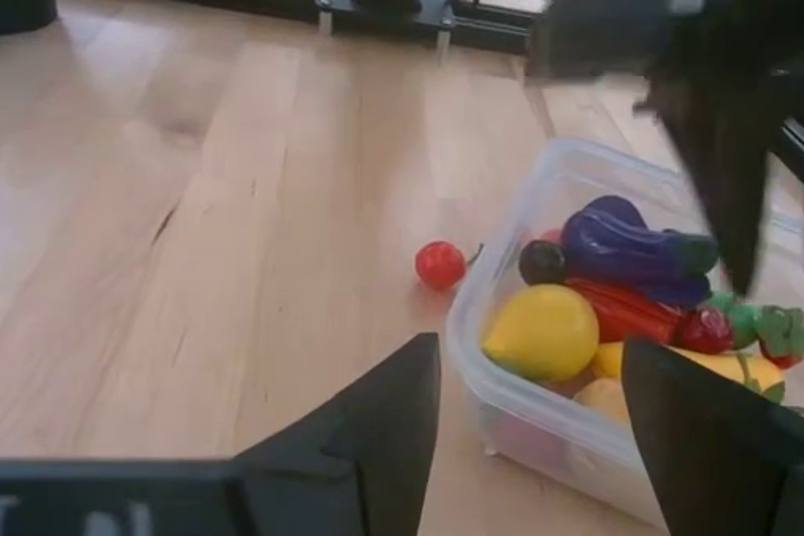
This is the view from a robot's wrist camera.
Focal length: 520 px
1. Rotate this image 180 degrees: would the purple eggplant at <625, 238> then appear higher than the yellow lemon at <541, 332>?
no
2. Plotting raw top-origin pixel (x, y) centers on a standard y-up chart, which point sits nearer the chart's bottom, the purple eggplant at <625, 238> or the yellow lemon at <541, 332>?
the purple eggplant
